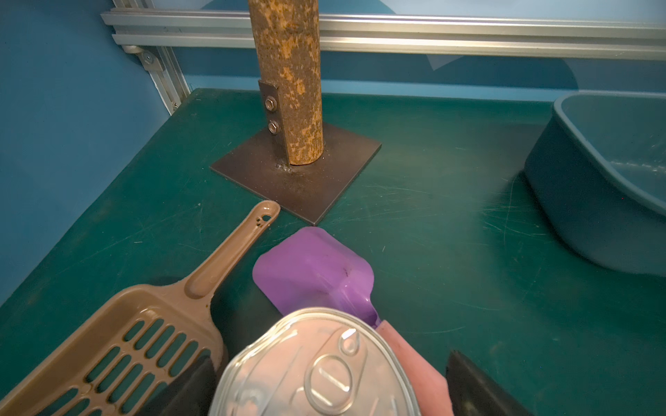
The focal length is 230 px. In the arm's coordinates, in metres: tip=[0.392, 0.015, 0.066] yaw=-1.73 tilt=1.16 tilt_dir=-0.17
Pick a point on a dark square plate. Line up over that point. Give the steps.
Dark square plate: at (299, 172)
Where the gripper would land: (328, 377)
Gap right in the picture ≈ -0.030 m
Gap up in the picture ≈ 0.169 m
Picture right, in the arm's axes = (cos(yaw), sin(yaw)) = (cos(-1.73), sin(-1.73)) = (-0.159, -0.987)
Picture up, in the arm's axes = (-sin(yaw), cos(yaw)) = (0.987, -0.159)
Move = gap right × picture right + gap up × picture up = -0.030 × (-0.159, -0.987) + 0.169 × (0.987, -0.159) = (0.172, 0.003) m
New position = tip + move = (0.392, 0.015) + (0.172, 0.003) = (0.564, 0.018) m
Length of the move = √(0.172² + 0.003²) = 0.172 m
Lined up already (within 0.02 m)? 0.172 ≥ 0.02, so no
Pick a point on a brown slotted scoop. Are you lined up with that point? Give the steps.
Brown slotted scoop: at (143, 324)
Where the gripper would land: (328, 377)
Gap right in the picture ≈ -0.121 m
Gap up in the picture ≈ 0.026 m
Picture right, in the arm's axes = (cos(yaw), sin(yaw)) = (cos(-1.73), sin(-1.73)) = (-0.159, -0.987)
Picture up, in the arm's axes = (-sin(yaw), cos(yaw)) = (0.987, -0.159)
Move = gap right × picture right + gap up × picture up = -0.121 × (-0.159, -0.987) + 0.026 × (0.987, -0.159) = (0.045, 0.115) m
New position = tip + move = (0.392, 0.015) + (0.045, 0.115) = (0.437, 0.130) m
Length of the move = √(0.045² + 0.115²) = 0.123 m
Lined up (within 0.02 m)? 0.123 ≥ 0.02, so no
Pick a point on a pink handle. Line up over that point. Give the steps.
Pink handle: at (414, 359)
Where the gripper would land: (328, 377)
Gap right in the picture ≈ 0.044 m
Gap up in the picture ≈ 0.003 m
Picture right, in the arm's axes = (cos(yaw), sin(yaw)) = (cos(-1.73), sin(-1.73)) = (-0.159, -0.987)
Picture up, in the arm's axes = (-sin(yaw), cos(yaw)) = (0.987, -0.159)
Move = gap right × picture right + gap up × picture up = 0.044 × (-0.159, -0.987) + 0.003 × (0.987, -0.159) = (-0.004, -0.044) m
New position = tip + move = (0.392, 0.015) + (-0.004, -0.044) = (0.388, -0.029) m
Length of the move = √((-0.004)² + (-0.044)²) = 0.044 m
Lined up already (within 0.02 m)? 0.044 ≥ 0.02, so no
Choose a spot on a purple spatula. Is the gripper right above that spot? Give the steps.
Purple spatula: at (313, 269)
Where the gripper would land: (328, 377)
Gap right in the picture ≈ -0.011 m
Gap up in the picture ≈ 0.054 m
Picture right, in the arm's axes = (cos(yaw), sin(yaw)) = (cos(-1.73), sin(-1.73)) = (-0.159, -0.987)
Picture up, in the arm's axes = (-sin(yaw), cos(yaw)) = (0.987, -0.159)
Move = gap right × picture right + gap up × picture up = -0.011 × (-0.159, -0.987) + 0.054 × (0.987, -0.159) = (0.055, 0.002) m
New position = tip + move = (0.392, 0.015) + (0.055, 0.002) = (0.447, 0.017) m
Length of the move = √(0.055² + 0.002²) = 0.055 m
Lined up (within 0.02 m)? 0.055 ≥ 0.02, so no
